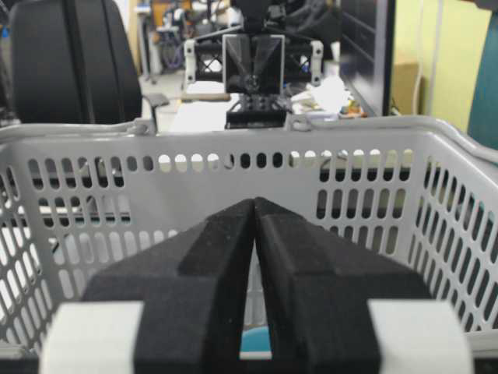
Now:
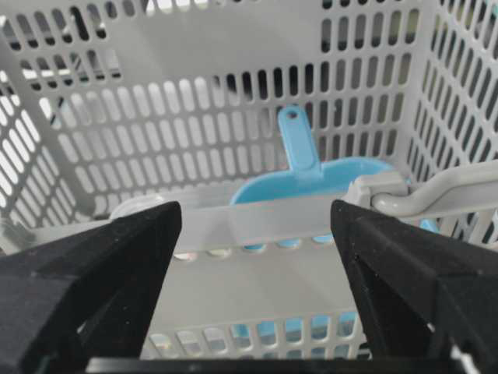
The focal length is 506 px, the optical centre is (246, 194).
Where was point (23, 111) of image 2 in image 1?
[32, 243]
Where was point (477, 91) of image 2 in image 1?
[459, 267]
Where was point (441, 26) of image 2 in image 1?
[425, 205]
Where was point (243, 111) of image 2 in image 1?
hidden
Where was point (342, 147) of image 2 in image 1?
hidden
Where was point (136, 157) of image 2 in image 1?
hidden
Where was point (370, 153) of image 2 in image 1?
hidden
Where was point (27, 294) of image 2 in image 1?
on the gripper
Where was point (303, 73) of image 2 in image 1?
hidden
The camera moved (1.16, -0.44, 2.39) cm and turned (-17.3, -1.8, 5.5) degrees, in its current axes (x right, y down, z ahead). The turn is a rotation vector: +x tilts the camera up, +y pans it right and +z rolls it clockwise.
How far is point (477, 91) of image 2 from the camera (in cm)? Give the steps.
In image 1: (459, 267)
Lens distortion: small
Without the rotation = (459, 267) rotated by (17.3, 1.8, -5.5) degrees = (479, 91)
Shift in x = 479 − 477 = 2 px, too small to triangulate
Depth by eye ≈ 37.4 cm
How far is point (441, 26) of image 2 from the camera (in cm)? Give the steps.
In image 1: (425, 205)
Lens distortion: small
Without the rotation = (425, 205) rotated by (17.3, 1.8, -5.5) degrees = (445, 28)
Shift in x = 445 − 441 = 4 px, too small to triangulate
Depth by eye ≈ 42.1 cm
